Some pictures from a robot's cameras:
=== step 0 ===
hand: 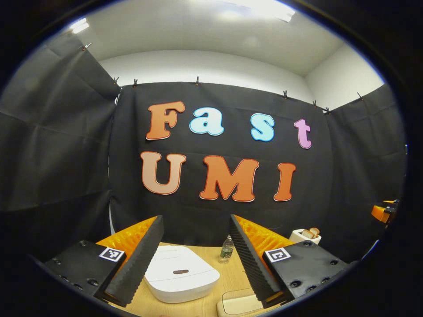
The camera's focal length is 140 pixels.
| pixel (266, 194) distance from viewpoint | 821 millimetres |
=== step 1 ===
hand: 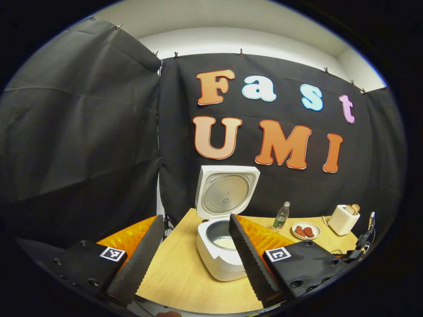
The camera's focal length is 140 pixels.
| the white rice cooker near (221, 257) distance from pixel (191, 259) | 227 millimetres |
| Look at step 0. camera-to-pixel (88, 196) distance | 599 millimetres |
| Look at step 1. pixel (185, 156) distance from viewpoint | 962 millimetres |
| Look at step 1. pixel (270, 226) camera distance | 661 millimetres |
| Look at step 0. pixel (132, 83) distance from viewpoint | 916 millimetres |
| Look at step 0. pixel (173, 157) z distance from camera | 822 millimetres |
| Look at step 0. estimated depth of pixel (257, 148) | 862 millimetres |
